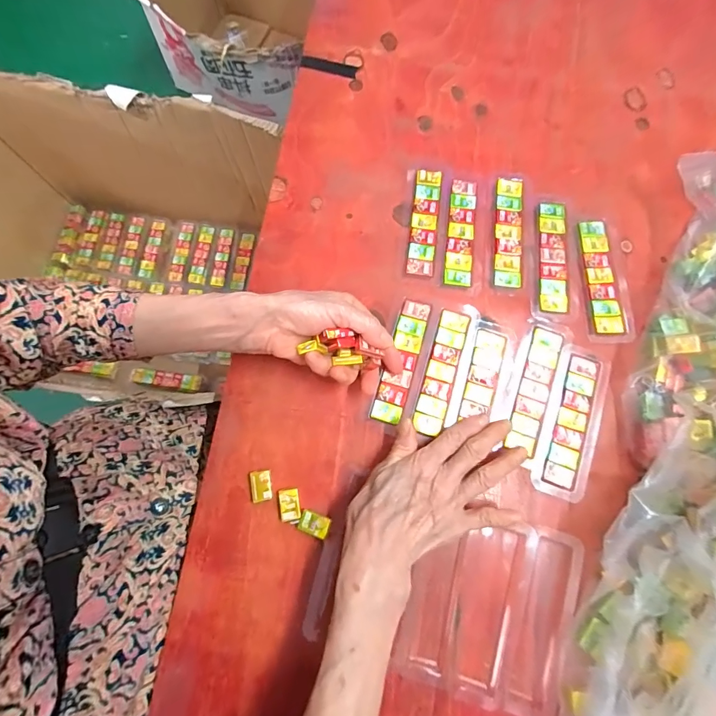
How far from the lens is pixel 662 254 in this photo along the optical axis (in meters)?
0.399

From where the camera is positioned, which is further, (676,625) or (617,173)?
(617,173)

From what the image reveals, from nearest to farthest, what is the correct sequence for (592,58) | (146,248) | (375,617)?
1. (375,617)
2. (592,58)
3. (146,248)

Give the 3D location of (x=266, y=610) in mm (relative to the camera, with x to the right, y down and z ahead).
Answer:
(-75, 207, 313)

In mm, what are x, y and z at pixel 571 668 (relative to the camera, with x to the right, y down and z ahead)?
(169, 246, 308)

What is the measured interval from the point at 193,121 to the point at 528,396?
1.883 feet

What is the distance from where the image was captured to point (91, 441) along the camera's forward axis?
34.9 centimetres

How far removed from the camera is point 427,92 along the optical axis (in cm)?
44.0

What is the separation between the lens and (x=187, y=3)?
1.260 metres

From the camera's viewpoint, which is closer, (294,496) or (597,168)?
(294,496)

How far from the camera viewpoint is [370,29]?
45.4 cm

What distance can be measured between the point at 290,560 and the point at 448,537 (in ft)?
0.440

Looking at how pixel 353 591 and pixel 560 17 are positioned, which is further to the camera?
pixel 560 17

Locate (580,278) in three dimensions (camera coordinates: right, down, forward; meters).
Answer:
(0.222, -0.080, 0.381)

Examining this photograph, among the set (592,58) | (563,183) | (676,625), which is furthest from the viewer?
(592,58)

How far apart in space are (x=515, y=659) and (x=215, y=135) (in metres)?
0.711

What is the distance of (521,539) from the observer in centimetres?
32.7

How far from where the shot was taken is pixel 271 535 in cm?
32.5

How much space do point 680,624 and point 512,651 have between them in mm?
129

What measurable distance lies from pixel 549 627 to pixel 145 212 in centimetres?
89.8

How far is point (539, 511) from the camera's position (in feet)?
1.098

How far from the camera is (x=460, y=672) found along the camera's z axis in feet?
1.031

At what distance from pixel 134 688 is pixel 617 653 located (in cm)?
35.8
